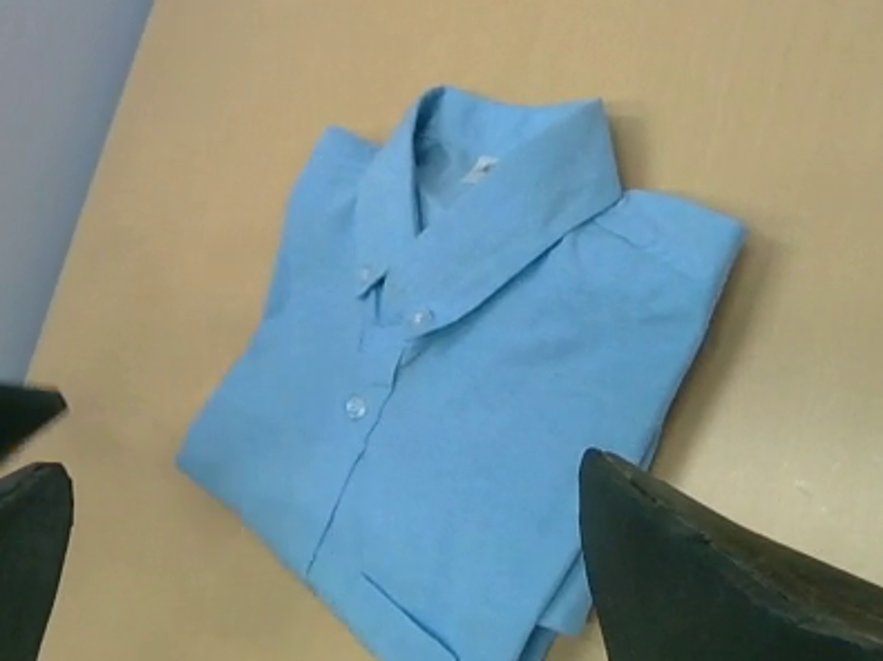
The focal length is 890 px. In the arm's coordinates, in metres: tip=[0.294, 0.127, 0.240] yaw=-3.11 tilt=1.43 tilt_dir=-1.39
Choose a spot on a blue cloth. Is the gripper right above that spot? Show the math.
Blue cloth: pixel (486, 315)
Spot straight below the gripper: (817, 641)
Error right in the picture ≈ -0.094 m
Error up in the picture ≈ 0.149 m
Picture right, in the arm's axes = (cos(yaw), sin(yaw)) = (cos(-3.11), sin(-3.11)) = (-1.000, -0.032)
Picture up, in the arm's axes = (-sin(yaw), cos(yaw)) = (0.032, -1.000)
Move = error right × picture right + error up × picture up = -0.094 × (-1.000, -0.032) + 0.149 × (0.032, -1.000) = (0.099, -0.146) m
Target = tip + move = (0.294, 0.127) + (0.099, -0.146) = (0.393, -0.019) m
Length of the move = √(0.099² + (-0.146)²) = 0.176 m
Lined up (within 0.02 m)? 0.176 ≥ 0.02, so no
